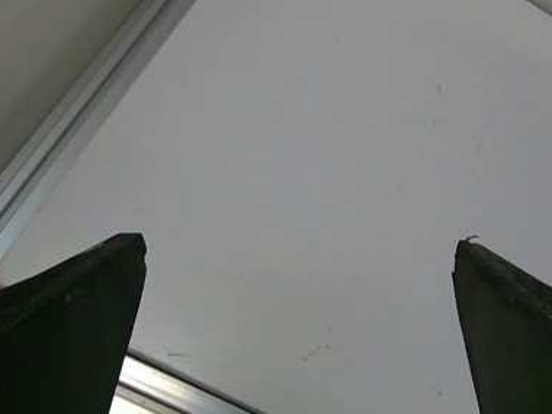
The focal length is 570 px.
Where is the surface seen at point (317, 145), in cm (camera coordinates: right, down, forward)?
(4.4, -6.4, 59.7)

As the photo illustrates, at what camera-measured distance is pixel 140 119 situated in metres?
0.548

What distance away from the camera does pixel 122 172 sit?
20.53 inches

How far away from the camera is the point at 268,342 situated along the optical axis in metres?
0.500

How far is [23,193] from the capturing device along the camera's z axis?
49.7 centimetres

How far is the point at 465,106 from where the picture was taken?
27.17 inches

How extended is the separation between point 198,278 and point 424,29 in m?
0.449

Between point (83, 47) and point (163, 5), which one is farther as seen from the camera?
point (163, 5)

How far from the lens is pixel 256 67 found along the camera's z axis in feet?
2.016

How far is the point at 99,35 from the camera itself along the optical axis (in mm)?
589

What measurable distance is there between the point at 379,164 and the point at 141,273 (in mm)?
485

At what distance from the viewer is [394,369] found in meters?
0.524

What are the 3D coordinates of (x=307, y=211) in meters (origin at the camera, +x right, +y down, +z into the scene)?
(0.031, 0.004, 0.562)

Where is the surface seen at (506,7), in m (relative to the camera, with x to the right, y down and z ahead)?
(0.337, -0.291, 0.800)

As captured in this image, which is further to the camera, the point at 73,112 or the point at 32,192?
the point at 73,112

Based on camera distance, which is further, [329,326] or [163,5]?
[163,5]

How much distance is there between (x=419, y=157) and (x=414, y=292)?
16.0 centimetres

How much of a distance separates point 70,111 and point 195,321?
231 millimetres

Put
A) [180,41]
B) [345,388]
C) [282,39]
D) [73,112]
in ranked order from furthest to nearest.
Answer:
[282,39], [180,41], [73,112], [345,388]

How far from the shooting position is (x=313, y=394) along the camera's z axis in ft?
1.622

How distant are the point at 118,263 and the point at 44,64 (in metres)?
0.445

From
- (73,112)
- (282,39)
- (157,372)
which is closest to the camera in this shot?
(157,372)

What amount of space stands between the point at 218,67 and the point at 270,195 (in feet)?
0.497
